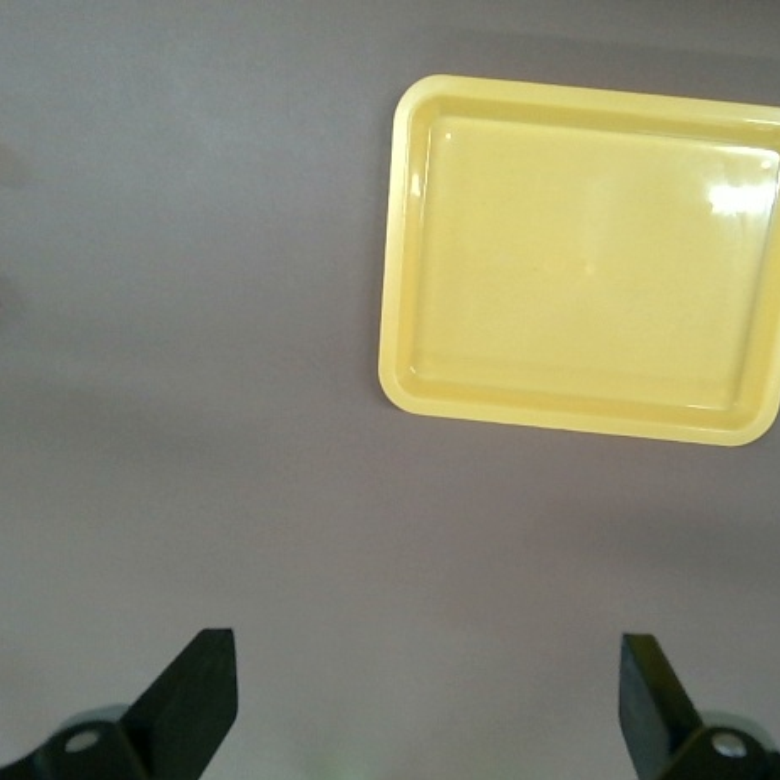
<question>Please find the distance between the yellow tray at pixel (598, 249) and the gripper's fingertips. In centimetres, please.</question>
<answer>About 44 centimetres</answer>
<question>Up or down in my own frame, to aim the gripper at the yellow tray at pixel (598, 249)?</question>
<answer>Up</answer>
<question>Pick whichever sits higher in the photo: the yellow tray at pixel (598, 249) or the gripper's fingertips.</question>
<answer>The yellow tray at pixel (598, 249)</answer>
